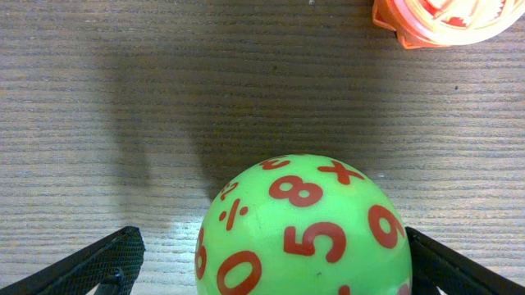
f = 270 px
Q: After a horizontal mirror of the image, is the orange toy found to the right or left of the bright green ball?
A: left
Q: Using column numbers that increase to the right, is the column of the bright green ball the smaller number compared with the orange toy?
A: yes
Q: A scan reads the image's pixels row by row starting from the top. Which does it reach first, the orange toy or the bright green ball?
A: the orange toy
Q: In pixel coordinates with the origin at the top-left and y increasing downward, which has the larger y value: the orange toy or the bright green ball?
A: the bright green ball
